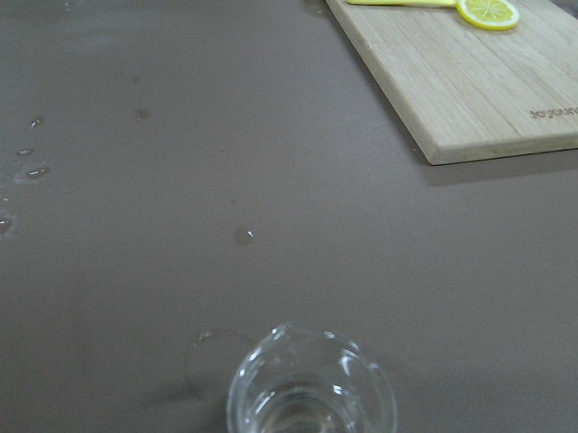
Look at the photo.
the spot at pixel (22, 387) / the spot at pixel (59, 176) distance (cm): 13.9
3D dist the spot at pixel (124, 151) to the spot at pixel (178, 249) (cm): 10.0
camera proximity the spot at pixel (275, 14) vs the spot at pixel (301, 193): spot at pixel (301, 193)
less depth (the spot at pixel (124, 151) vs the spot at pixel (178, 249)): spot at pixel (178, 249)
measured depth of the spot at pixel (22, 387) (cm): 18.4
